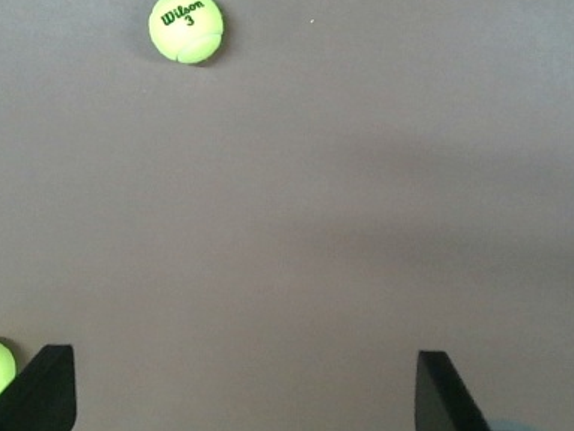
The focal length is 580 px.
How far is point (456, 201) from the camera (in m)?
0.62
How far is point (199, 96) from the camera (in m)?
0.59
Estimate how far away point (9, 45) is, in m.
0.58
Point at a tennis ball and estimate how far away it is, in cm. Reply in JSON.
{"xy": [186, 26], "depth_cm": 52.0}
